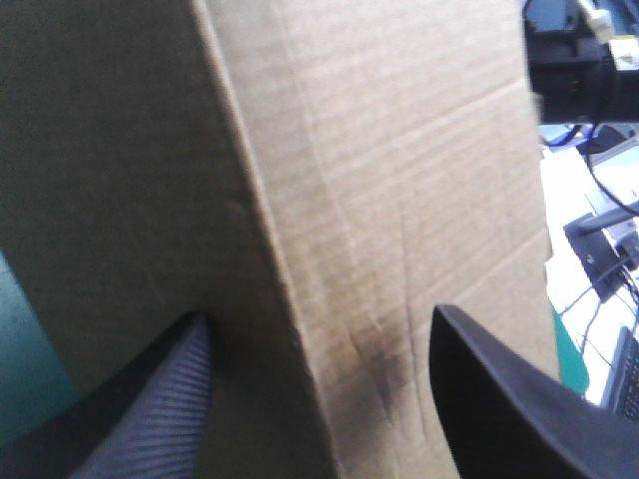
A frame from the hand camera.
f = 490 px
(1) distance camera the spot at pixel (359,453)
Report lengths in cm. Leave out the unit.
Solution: 12.3
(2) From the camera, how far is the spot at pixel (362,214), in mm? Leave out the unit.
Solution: 119
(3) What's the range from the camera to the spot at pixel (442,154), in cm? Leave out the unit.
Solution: 13.9
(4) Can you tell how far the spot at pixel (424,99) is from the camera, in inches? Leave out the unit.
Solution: 5.2
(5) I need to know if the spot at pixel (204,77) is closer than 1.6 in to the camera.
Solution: nope
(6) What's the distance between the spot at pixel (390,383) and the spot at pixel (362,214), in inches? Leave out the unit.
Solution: 1.8
